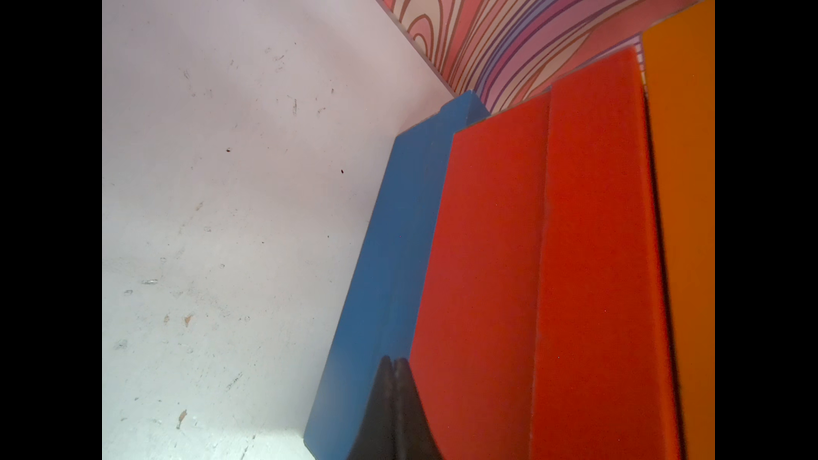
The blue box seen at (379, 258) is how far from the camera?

Depth: 26.1 cm.

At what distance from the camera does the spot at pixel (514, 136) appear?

The camera is 20.1 cm from the spot at pixel (514, 136).

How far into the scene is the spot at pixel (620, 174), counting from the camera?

Looks like 14.0 cm.

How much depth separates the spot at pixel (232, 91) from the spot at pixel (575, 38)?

Roughly 17.6 cm.

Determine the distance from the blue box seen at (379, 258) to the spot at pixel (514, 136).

Looks like 15.6 cm.

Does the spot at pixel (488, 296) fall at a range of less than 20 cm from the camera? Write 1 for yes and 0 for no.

1

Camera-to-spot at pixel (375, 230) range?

28.8 cm or so.

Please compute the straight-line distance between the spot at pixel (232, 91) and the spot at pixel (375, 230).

I'd say 18.0 cm.

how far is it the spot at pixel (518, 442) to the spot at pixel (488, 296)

Somewhere around 6.6 cm.

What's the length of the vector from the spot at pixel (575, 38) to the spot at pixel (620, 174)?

Just about 36.6 cm.

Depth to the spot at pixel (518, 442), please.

Depth: 12.4 cm.

